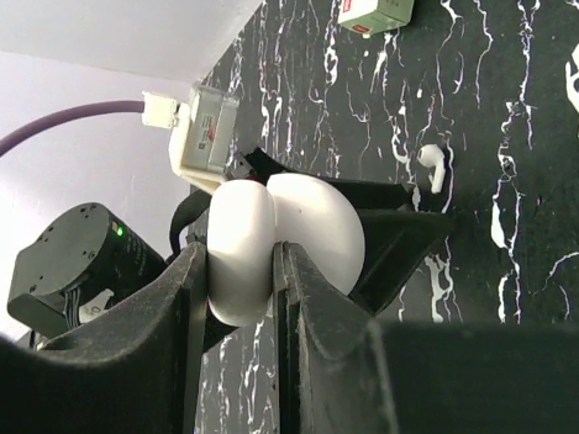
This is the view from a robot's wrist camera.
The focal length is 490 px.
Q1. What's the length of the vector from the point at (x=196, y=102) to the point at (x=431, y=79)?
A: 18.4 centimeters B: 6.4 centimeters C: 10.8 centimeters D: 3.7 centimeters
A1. A

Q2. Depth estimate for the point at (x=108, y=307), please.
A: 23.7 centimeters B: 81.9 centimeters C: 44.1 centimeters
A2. A

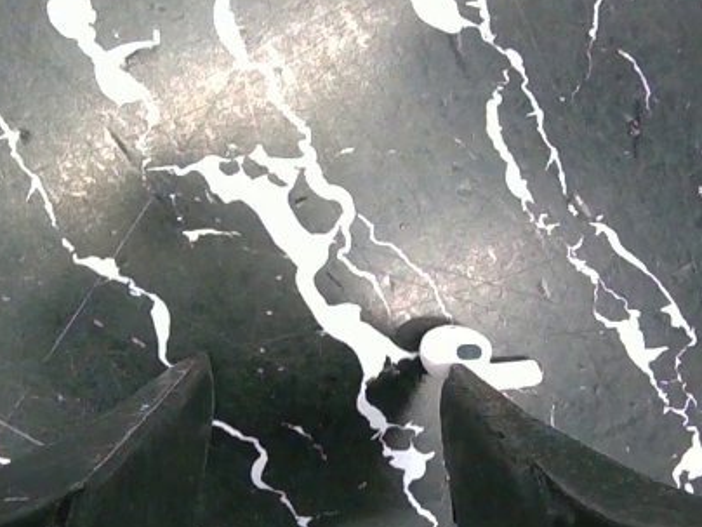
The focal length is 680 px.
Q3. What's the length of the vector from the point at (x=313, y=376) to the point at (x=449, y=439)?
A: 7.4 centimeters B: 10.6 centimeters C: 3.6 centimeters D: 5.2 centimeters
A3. C

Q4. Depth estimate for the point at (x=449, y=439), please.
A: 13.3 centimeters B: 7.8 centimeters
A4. A

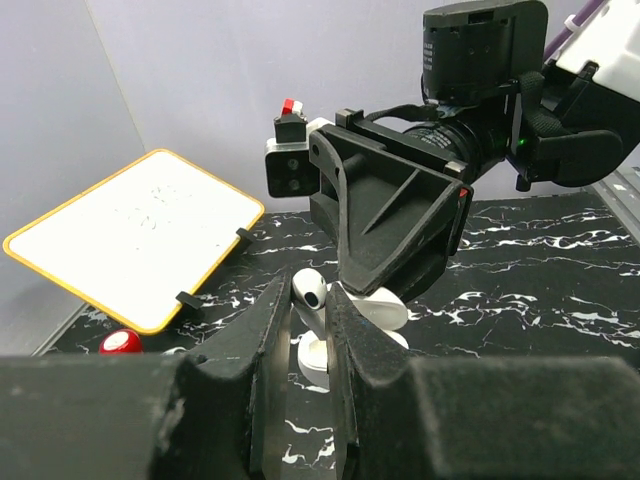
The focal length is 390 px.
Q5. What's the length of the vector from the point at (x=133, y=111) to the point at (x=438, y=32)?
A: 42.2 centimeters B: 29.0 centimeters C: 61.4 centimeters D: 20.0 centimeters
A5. C

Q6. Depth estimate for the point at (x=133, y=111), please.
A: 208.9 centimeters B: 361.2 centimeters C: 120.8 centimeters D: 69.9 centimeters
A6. D

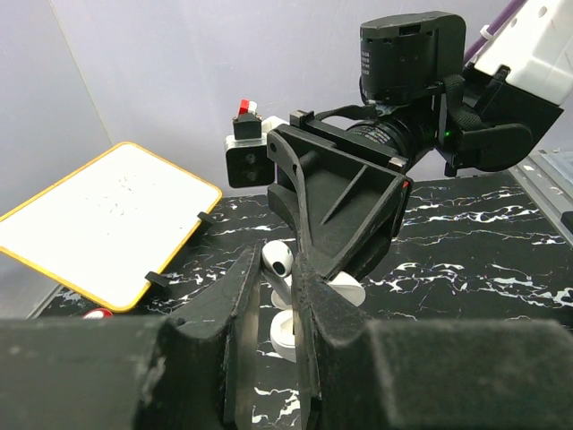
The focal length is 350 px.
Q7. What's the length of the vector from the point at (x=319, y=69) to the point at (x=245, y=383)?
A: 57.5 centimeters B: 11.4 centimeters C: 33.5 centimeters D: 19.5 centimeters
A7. A

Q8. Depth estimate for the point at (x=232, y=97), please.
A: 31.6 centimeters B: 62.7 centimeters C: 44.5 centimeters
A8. B

